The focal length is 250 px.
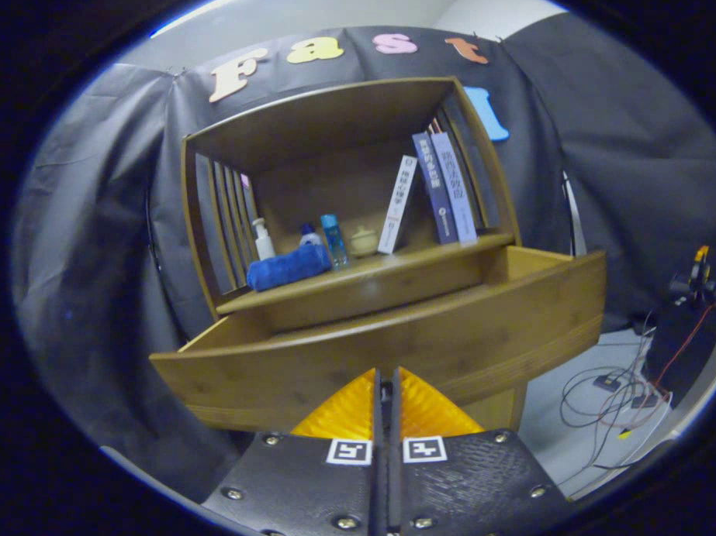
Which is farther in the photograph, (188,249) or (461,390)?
(188,249)

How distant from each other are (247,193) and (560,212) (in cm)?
114.5

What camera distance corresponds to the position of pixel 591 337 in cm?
15.1

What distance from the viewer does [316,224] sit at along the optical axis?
0.692 metres

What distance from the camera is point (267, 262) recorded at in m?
0.444

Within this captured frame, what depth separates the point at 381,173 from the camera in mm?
677

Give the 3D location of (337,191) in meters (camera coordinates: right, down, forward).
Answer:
(-0.061, -0.245, 0.683)

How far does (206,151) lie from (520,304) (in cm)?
66.6

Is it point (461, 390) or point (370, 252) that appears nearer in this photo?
point (461, 390)

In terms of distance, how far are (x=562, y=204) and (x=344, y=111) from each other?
0.928m

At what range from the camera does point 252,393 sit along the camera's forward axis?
0.539ft

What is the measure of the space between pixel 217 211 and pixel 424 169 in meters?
0.445

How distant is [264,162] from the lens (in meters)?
0.642

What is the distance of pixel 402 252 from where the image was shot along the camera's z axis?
1.618ft

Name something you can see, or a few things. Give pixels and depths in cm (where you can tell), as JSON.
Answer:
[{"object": "rolled blue towel", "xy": [288, 268], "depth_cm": 44.6}, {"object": "cabinet", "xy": [352, 218], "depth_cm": 69.0}, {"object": "countertop", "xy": [383, 264]}]

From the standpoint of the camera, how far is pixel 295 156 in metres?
0.658

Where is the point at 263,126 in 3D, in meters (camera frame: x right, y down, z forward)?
(-0.217, -0.350, 0.443)

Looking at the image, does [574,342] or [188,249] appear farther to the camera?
[188,249]
